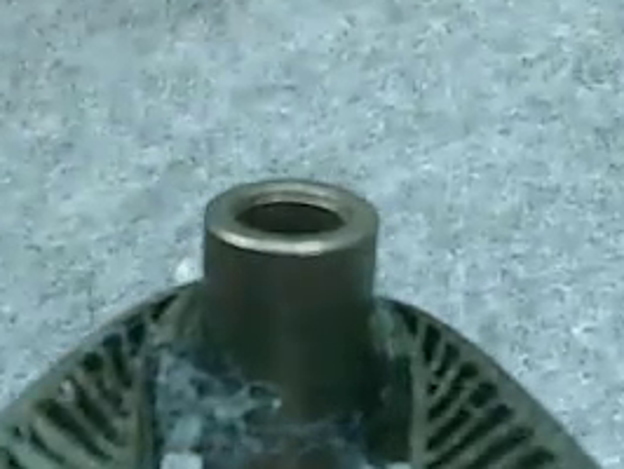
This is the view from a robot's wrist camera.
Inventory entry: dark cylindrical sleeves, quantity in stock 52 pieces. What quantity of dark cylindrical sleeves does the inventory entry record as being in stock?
The inventory entry records 52 pieces in stock.
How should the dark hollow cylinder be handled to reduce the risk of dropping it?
It should be gripped firmly and evenly on opposite sides of its smooth outer surface.
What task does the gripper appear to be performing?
The gripper appears to be grasping or holding a dark hollow cylinder over a speckled surface.
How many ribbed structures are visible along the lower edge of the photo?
Two
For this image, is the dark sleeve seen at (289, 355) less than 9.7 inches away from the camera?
Yep
